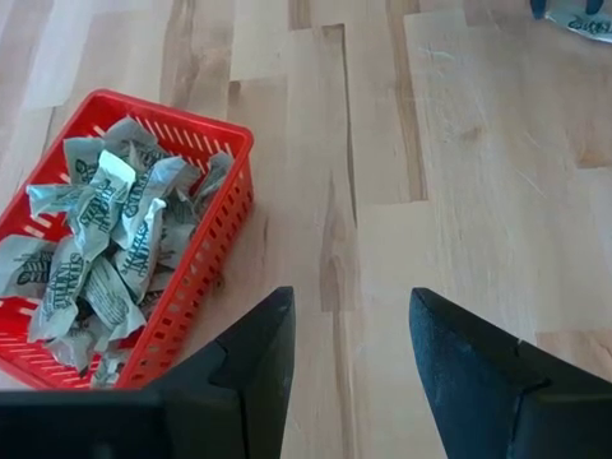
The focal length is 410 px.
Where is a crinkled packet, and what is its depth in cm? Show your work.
Position in the image: (15, 278)
Opposite edges: (12, 296), (25, 236)
Size in the image = √((25 - 12)² + (296 - 236)²) = 61 px
Actual size ≈ 3.2 cm
Distance = focal length × actual size / size in the image = 410 × 3.2 / 61 = 21.5 cm
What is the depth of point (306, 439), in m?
0.206
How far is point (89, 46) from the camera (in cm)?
34.1
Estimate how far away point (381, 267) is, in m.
0.234
